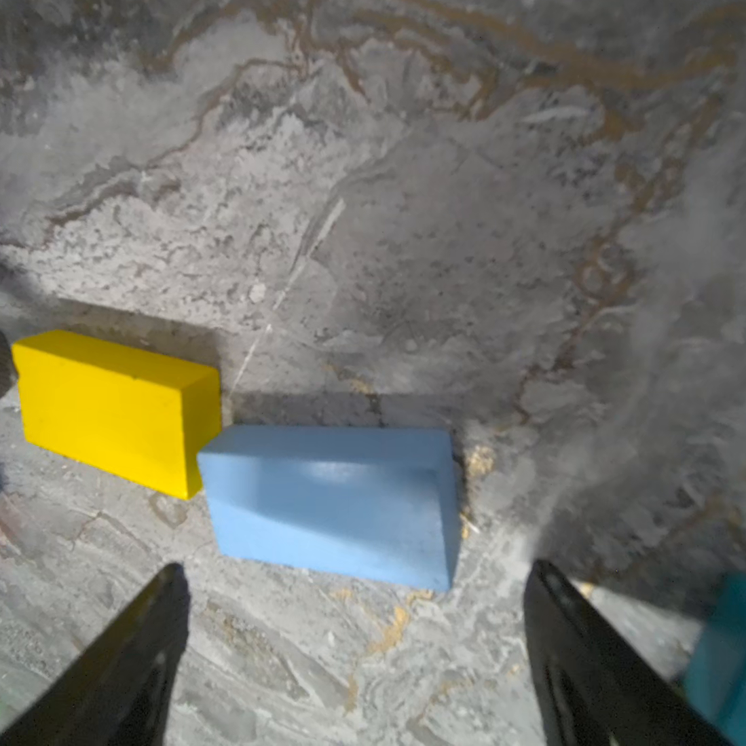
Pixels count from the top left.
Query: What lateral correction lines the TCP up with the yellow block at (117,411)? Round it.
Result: left 6 cm
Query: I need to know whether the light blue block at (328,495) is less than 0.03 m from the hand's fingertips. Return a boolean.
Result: true
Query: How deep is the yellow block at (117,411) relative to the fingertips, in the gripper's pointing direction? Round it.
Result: about 3 cm
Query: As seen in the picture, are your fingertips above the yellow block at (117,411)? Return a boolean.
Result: false
